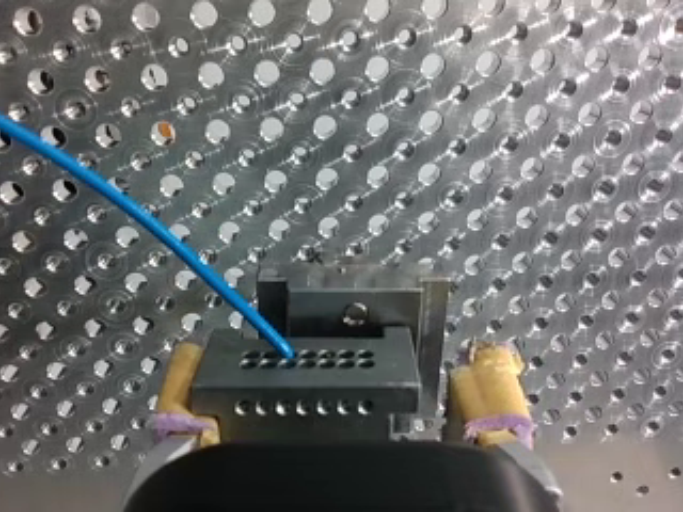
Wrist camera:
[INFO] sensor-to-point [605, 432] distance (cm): 31.8
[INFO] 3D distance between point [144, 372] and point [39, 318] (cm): 4.8
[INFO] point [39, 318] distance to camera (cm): 26.7
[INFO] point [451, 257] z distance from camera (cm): 27.7
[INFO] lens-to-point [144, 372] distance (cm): 28.0
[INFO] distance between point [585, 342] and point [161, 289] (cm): 19.3
